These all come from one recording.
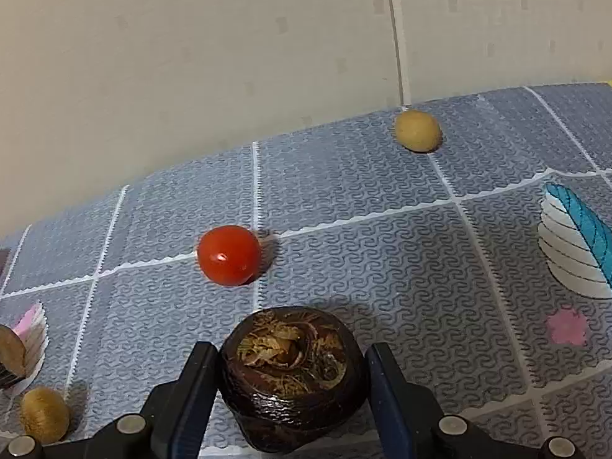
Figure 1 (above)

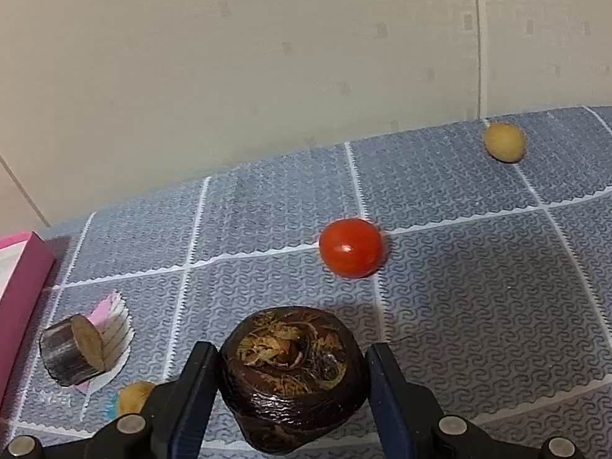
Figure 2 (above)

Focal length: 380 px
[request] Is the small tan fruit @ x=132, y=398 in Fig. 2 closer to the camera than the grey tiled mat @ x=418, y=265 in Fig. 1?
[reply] Yes.
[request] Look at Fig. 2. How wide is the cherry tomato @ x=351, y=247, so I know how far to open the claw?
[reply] 3.1 cm.
